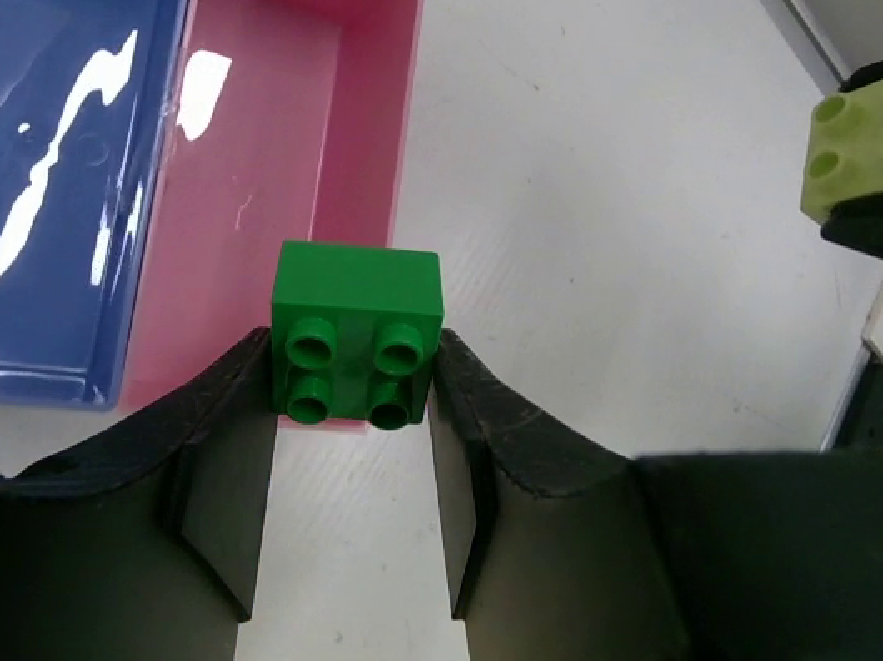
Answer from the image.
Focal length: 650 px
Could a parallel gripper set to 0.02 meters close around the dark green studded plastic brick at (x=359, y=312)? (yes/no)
no
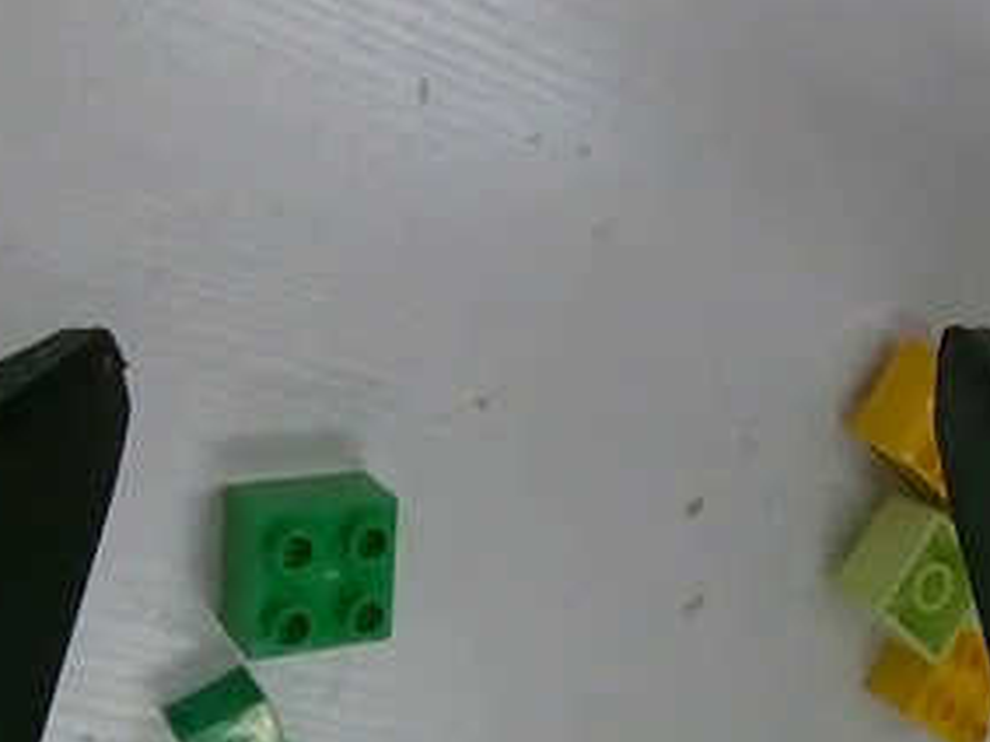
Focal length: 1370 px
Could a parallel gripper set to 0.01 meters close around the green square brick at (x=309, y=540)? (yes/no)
no
